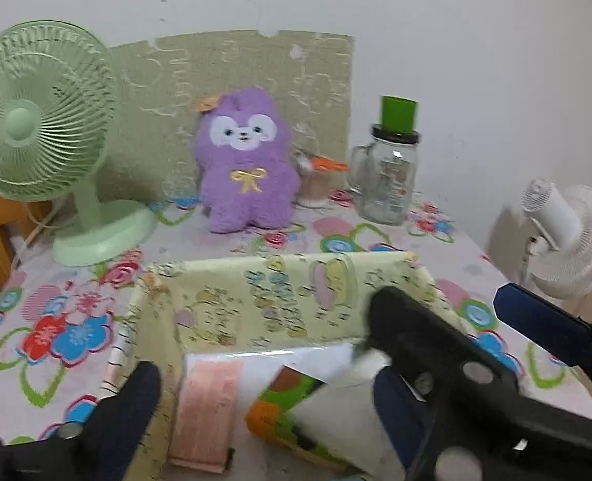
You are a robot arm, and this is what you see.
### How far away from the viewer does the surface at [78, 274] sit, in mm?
343 mm

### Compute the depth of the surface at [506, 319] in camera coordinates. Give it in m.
0.122 m

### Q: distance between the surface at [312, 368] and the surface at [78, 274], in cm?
32.0 cm

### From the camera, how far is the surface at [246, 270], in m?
0.209 m

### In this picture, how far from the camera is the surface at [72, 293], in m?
0.311 m

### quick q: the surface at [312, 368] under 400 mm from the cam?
yes

